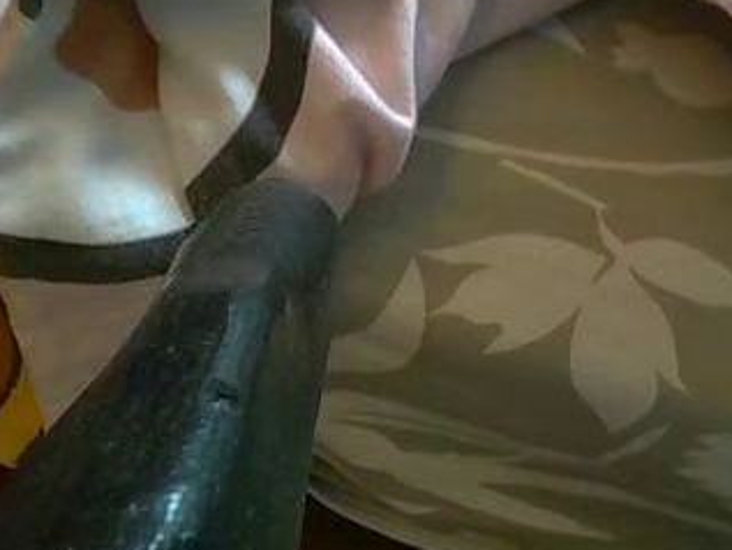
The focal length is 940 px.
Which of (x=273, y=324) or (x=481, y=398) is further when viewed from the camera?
(x=481, y=398)

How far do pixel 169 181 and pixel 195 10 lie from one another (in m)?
0.038

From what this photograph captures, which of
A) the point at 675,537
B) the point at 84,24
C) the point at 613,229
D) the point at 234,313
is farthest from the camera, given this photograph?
the point at 675,537

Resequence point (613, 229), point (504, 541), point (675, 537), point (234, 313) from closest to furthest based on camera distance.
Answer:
point (234, 313) → point (613, 229) → point (675, 537) → point (504, 541)

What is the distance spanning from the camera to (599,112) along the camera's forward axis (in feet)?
0.811

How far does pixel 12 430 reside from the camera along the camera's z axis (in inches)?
10.50

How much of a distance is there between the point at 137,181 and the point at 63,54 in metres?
0.031

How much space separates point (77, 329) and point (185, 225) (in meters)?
0.035

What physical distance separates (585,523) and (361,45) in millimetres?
203

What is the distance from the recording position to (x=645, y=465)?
281mm

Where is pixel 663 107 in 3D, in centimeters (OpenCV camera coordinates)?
(8.0, -4.5, 24.5)

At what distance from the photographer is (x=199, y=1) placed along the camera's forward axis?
20.5cm

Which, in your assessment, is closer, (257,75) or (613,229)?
(257,75)

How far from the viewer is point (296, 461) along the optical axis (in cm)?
8.1

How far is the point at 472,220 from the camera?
25.4 cm

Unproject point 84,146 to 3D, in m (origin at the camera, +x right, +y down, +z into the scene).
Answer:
(-0.060, -0.028, 0.206)

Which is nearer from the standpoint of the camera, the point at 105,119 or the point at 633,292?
the point at 105,119

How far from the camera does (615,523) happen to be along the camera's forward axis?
326mm

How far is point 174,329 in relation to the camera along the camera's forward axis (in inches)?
2.79

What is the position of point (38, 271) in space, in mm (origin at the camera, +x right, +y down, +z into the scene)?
(-69, -1, 207)

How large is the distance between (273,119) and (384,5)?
0.037 m

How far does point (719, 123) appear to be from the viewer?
24.3 centimetres

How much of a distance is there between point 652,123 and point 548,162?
0.030 m
